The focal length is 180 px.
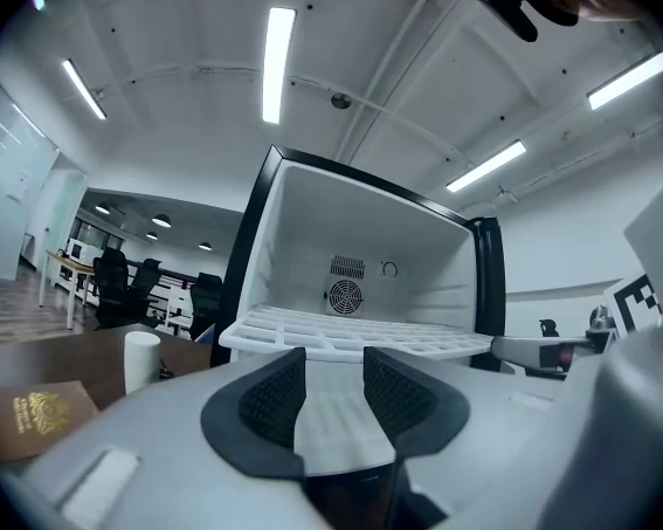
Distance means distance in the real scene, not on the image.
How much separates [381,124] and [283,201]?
2.37 meters

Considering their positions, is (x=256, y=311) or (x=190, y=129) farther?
(x=190, y=129)

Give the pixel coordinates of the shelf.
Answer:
[367, 332]

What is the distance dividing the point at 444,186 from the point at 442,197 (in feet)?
0.87

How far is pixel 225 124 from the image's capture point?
181.2 cm

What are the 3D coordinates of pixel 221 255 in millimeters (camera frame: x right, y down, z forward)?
(-2279, -194, 3324)

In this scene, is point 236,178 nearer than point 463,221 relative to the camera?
No

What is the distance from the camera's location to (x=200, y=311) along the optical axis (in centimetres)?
173.1

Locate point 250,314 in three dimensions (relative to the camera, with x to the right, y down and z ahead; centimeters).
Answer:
(-8.4, 5.1, 17.1)

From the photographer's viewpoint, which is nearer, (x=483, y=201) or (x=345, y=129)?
(x=345, y=129)

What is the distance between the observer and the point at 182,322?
178.6 cm

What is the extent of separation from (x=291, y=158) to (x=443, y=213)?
0.863ft

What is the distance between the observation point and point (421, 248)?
0.38m

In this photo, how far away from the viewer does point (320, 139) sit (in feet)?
7.02

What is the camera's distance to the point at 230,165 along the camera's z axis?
94.65 inches

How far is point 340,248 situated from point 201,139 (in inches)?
124.12

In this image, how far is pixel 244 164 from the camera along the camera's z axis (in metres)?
2.43

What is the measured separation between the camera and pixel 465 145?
1.75m
